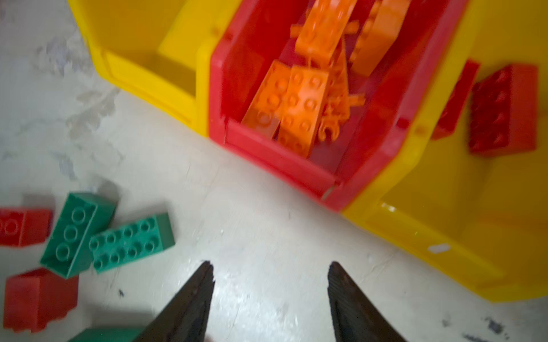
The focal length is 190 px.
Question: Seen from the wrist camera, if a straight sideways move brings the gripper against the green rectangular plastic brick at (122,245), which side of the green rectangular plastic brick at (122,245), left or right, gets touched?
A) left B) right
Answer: B

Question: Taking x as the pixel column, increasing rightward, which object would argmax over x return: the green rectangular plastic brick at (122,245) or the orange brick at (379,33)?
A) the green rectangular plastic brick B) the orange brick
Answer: B

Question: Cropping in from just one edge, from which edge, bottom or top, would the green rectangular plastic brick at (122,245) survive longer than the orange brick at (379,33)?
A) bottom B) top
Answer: B

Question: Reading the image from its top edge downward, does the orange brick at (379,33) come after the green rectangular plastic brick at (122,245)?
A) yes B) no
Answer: B

